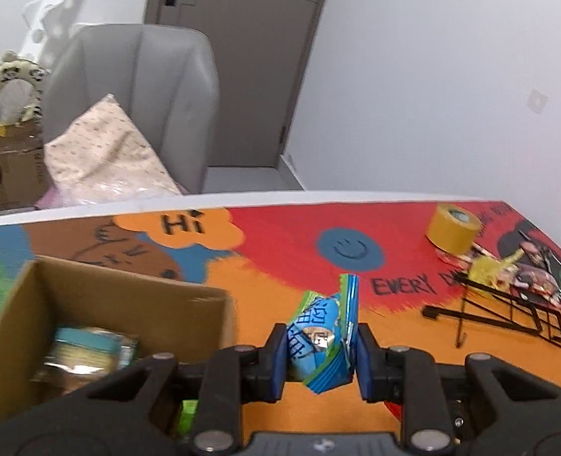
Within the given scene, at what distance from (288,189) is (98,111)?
1.34 m

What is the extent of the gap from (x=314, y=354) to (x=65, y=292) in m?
0.21

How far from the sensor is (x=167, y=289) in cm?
24.3

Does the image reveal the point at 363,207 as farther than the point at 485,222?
No

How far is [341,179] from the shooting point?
161.3 cm

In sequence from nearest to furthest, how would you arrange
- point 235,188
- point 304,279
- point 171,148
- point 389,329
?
point 389,329, point 304,279, point 171,148, point 235,188

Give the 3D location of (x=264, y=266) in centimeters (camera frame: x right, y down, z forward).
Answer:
(-1.9, 4.5, 43.0)

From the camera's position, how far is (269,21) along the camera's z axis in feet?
5.55

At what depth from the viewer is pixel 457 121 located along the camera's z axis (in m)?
0.99

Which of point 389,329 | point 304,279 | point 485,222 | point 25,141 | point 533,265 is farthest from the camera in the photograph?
point 25,141

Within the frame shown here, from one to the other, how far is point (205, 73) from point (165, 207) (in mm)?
525

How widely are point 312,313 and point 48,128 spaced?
0.92 m

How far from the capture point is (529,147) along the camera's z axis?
2.500 ft

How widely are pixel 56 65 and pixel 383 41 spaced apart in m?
1.15

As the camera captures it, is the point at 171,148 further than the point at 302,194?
Yes

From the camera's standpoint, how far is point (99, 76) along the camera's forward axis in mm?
830

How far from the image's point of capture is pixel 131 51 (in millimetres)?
855

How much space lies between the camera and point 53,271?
0.23 metres

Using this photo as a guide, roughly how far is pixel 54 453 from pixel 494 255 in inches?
25.86

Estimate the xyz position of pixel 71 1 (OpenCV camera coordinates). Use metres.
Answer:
(-0.975, -1.020, 1.244)

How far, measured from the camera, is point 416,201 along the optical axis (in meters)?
0.66

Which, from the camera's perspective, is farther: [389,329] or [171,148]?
[171,148]

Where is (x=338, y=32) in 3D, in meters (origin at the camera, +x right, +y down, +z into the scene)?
(0.251, -0.935, 1.581)
